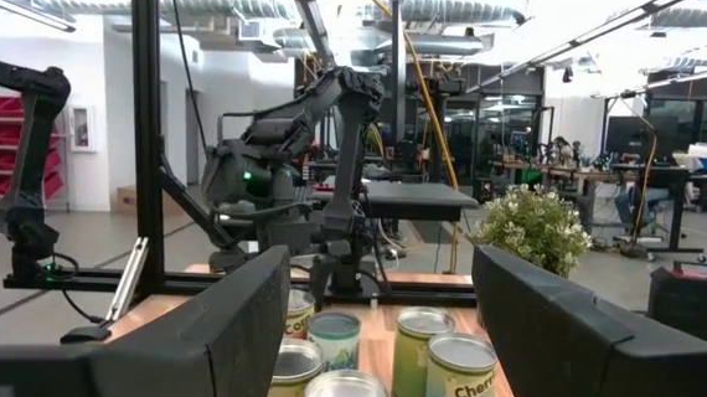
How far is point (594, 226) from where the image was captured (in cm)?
424.6

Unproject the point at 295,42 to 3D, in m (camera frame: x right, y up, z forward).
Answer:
(-0.715, 1.930, 4.929)

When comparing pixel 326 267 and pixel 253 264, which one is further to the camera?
pixel 326 267

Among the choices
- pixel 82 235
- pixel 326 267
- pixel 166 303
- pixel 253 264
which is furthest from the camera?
pixel 82 235

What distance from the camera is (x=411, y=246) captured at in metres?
3.696

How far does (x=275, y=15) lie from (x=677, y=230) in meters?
4.416

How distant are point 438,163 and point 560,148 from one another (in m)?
3.833

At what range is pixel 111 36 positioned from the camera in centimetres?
465.2

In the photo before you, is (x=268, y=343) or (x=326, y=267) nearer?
(x=268, y=343)

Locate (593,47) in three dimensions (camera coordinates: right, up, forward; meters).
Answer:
(2.809, 1.764, 4.659)

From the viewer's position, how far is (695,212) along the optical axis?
16.343ft

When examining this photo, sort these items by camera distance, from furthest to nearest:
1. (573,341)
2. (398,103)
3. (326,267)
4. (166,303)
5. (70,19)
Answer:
1. (70,19)
2. (398,103)
3. (166,303)
4. (326,267)
5. (573,341)

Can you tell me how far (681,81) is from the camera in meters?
4.553

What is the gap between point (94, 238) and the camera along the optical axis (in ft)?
12.948

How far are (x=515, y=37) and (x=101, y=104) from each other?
502.1cm

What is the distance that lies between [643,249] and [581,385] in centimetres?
450.0

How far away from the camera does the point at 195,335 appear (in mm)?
60

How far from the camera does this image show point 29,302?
2.557m

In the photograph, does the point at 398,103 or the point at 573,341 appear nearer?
the point at 573,341

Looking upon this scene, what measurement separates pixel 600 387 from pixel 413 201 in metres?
1.042

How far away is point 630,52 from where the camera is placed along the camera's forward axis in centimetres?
459.5

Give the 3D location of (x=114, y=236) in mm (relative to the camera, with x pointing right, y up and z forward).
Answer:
(-2448, -387, 4077)

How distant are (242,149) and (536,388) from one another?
0.447m
